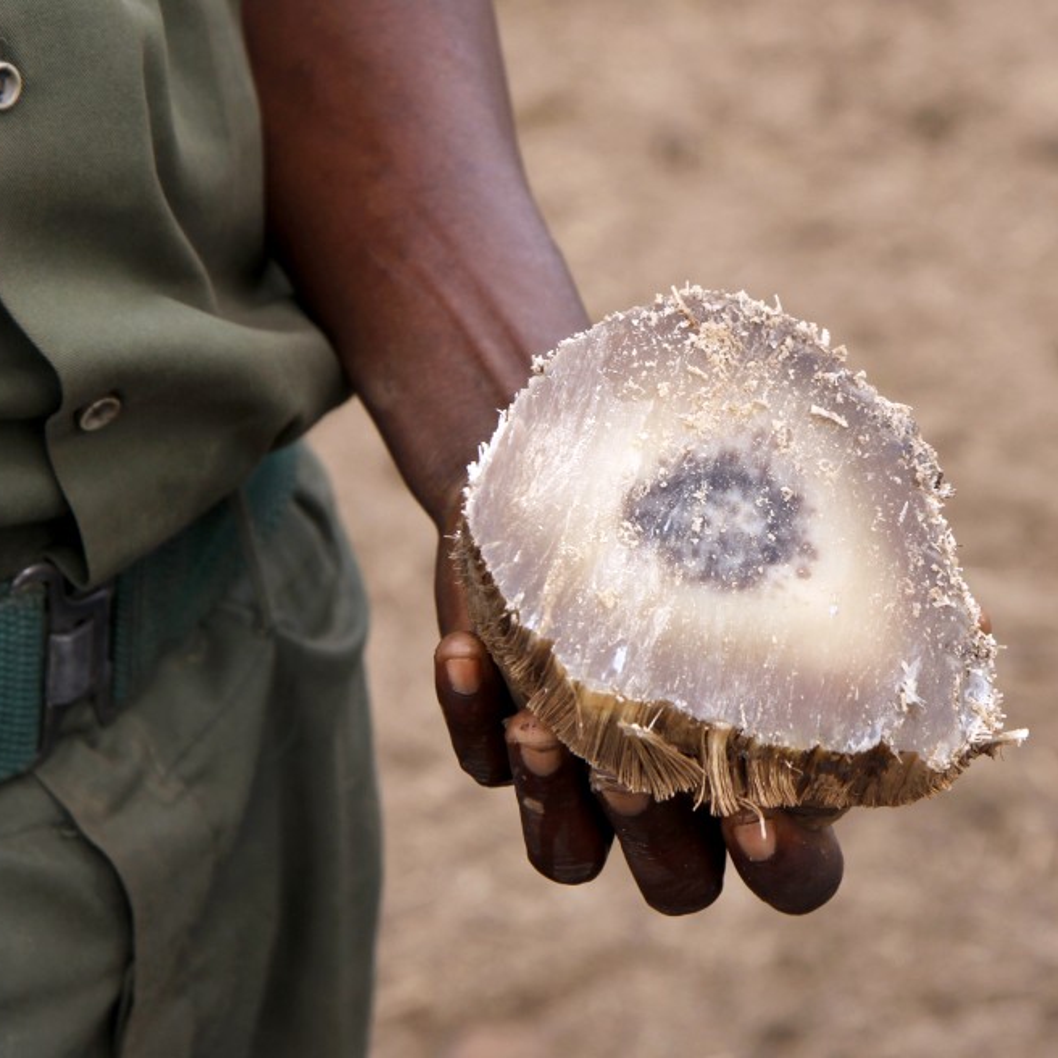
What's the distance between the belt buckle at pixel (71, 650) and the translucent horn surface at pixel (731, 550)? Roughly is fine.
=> 16 cm.
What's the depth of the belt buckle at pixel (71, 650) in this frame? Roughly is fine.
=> 63 cm.
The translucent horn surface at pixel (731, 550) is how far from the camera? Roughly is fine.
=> 58 cm.
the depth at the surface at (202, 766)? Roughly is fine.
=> 67 cm.
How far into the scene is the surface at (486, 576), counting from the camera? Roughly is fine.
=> 57 cm.
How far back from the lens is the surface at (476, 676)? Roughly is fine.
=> 58 cm.
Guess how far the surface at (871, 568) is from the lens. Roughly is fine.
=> 58 cm.
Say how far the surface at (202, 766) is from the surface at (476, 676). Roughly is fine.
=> 12 cm.
